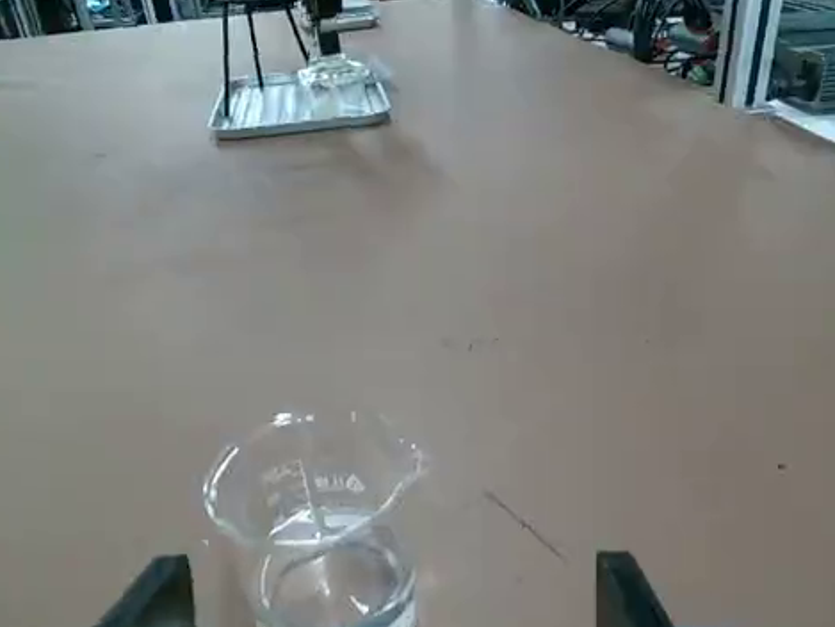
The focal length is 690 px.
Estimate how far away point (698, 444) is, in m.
0.30
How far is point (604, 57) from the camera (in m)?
0.99
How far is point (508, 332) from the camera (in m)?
0.39
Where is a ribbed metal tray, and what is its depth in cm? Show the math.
Position in the image: (287, 105)
Edges: (212, 110), (384, 94)
Apparent size = √((384 − 212)² + (110 − 94)²) = 173 px
Real size ≈ 20.1 cm
Distance from the camera = focal length × real size ÷ apparent size = 690 × 20.1 ÷ 173 = 80.2 cm
